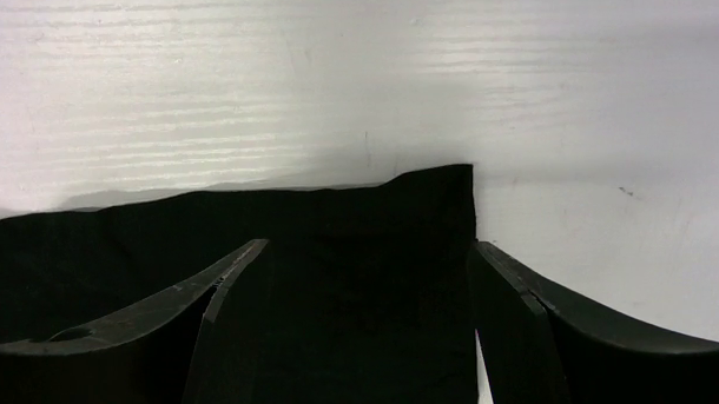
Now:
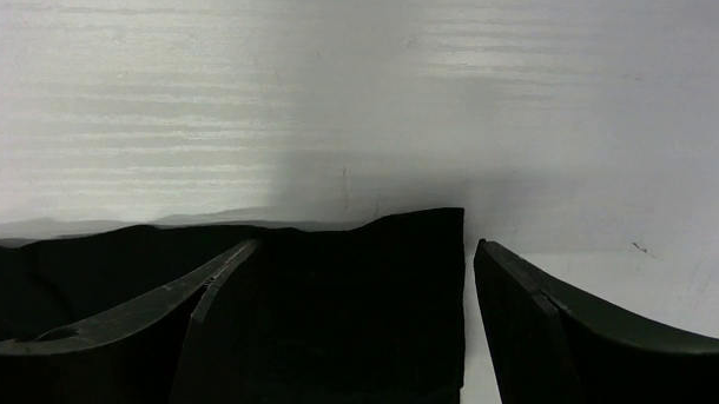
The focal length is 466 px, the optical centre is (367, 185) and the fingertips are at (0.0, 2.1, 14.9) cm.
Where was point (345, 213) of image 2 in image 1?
[369, 171]
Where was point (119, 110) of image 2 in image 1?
[175, 90]
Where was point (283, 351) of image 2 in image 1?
[319, 300]
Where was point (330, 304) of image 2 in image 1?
[360, 255]
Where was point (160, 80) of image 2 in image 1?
[210, 64]
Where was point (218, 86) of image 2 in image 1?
[258, 67]
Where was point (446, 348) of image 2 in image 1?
[463, 292]
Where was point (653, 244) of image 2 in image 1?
[638, 187]
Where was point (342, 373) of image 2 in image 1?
[371, 318]
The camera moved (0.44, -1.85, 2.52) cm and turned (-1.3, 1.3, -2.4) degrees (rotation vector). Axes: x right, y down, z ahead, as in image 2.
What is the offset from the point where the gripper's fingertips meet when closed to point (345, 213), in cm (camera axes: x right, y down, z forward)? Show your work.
In image 1: (369, 171)
Lens distortion: small
Without the rotation = (369, 171) rotated by (1.3, -1.3, 2.4) degrees = (359, 160)
Parallax in y = 160 - 213 = -53 px
Pixels from centre = 160 - 185 = -25 px
Depth = (focal length * move down - pixels from centre * move ahead) / parallax = (466 * (-1.85) - (-25) * 2.52) / (-53) = (-862.1 - (-63)) / (-53) = -799.1 / (-53) = 15.1 cm
Right of the camera = (x - centre x) * depth / focal length = (345 - 367) * 15.1 / 466 = -0.7 cm
Down from the camera = (y - centre y) * depth / focal length = (213 - 185) * 15.1 / 466 = 0.9 cm
From the fingertips = (right, down, depth) - fingertips = (-0.7, 0.9, 15.1) - (0.0, 2.1, 14.9) = (-0.7, -1.2, 0.2) cm
Between the fingers? maybe
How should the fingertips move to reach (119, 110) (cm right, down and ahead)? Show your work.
In image 1: (175, 90)
Lens distortion: small
Without the rotation = (175, 90) rotated by (1.3, -1.3, 2.4) degrees = (166, 70)
Parallax in x = 166 - 119 = 47 px
Pixels from centre = 166 - 367 = -201 px
Depth = (focal length * move right - pixels from centre * move ahead) / parallax = (466 * 0.44 - (-201) * 2.52) / 47 = (205.04 - (-506.52)) / 47 = 711.56 / 47 = 15.1 cm
Right of the camera = (x - centre x) * depth / focal length = (119 - 367) * 15.1 / 466 = -8.0 cm
Down from the camera = (y - centre y) * depth / focal length = (110 - 185) * 15.1 / 466 = -2.4 cm
From the fingertips = (right, down, depth) - fingertips = (-8.0, -2.4, 15.1) - (0.0, 2.1, 14.9) = (-8.0, -4.5, 0.2) cm
Between the fingers? no
